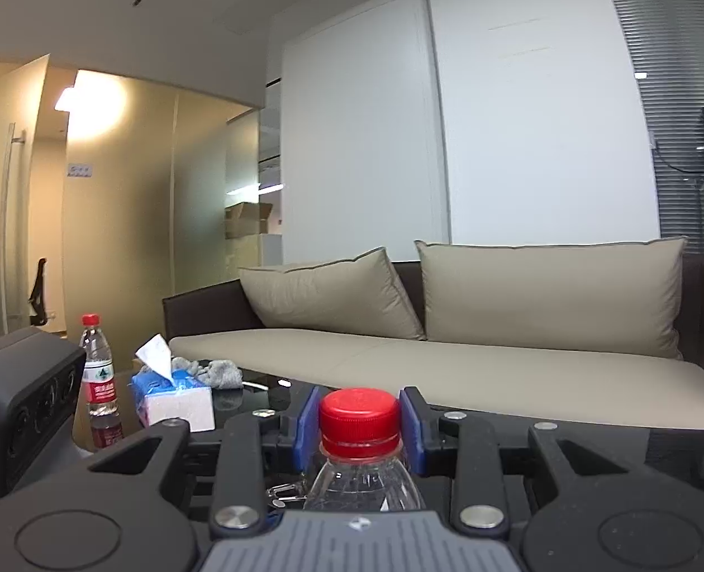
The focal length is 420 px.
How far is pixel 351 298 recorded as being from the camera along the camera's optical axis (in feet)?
5.28

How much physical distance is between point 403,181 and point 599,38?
1.16m

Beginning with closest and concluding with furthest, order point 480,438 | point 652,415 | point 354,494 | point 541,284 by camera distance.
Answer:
point 480,438 < point 354,494 < point 652,415 < point 541,284

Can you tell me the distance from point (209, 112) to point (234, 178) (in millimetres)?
655

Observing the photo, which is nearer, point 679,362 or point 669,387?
point 669,387

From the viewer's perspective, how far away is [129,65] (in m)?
2.55

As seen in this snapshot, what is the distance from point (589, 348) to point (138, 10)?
3735 mm

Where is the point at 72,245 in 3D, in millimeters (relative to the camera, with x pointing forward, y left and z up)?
(2445, 1981, 301)

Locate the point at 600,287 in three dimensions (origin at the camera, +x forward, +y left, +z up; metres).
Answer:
(1.131, -0.775, -0.001)

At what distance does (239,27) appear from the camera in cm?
313.5

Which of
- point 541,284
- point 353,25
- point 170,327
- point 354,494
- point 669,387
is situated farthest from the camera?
point 353,25

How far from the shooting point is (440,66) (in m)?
1.78

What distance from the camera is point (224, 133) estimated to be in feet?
11.23

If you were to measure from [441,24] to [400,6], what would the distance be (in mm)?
285

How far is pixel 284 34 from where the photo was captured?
2.95m

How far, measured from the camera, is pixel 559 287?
3.987ft

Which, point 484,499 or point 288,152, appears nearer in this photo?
point 484,499

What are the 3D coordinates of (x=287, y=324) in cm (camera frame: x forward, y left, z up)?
(188.1, 29.6, -17.4)

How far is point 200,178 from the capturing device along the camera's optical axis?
10.753 ft

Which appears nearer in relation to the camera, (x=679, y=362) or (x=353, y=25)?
(x=679, y=362)

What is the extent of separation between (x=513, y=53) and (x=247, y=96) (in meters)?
2.65

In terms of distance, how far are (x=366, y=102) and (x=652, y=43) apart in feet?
5.27

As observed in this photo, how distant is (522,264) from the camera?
4.311ft
